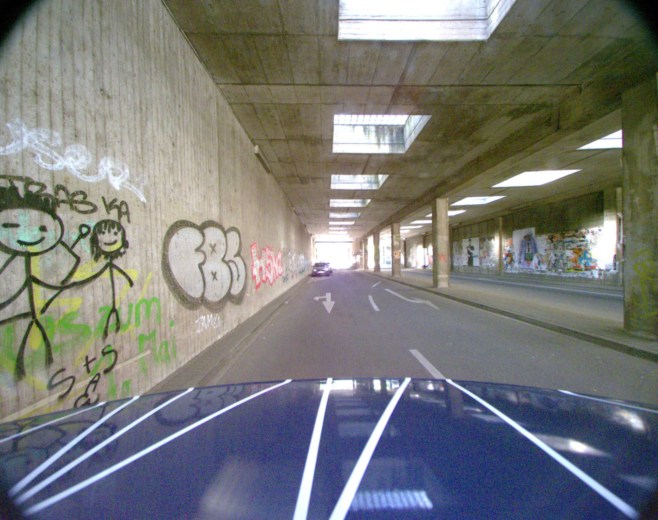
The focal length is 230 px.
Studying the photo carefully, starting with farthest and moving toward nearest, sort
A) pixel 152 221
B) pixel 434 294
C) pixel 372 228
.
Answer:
pixel 372 228, pixel 434 294, pixel 152 221

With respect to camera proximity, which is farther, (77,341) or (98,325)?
(98,325)

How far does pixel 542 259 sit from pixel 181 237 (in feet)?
62.0

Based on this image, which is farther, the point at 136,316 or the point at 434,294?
the point at 434,294

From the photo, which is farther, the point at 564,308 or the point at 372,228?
the point at 372,228

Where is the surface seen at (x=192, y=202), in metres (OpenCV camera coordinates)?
(-2.18, -0.95, 3.66)

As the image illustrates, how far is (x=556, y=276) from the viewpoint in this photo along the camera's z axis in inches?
532

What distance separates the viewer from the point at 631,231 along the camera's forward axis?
376 centimetres

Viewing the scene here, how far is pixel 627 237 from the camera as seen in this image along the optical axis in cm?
382

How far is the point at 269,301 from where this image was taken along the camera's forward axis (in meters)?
8.29

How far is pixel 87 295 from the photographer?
205cm

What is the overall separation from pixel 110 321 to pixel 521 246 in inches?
813

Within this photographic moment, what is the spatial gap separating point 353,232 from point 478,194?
16914mm

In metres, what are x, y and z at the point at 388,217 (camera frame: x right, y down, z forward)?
(4.56, -3.51, 18.00)

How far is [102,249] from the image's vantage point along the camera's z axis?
7.18ft

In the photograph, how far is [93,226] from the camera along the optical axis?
83.3 inches

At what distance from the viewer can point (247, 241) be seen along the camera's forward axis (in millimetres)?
6101

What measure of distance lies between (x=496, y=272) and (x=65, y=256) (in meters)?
22.2

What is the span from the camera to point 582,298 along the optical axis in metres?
8.63

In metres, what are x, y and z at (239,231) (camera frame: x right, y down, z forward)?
(-2.20, -0.76, 5.60)

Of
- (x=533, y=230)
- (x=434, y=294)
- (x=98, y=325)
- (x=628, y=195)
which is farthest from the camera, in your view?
(x=533, y=230)

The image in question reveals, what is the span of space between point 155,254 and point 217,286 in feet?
5.45

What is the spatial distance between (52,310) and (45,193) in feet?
2.92
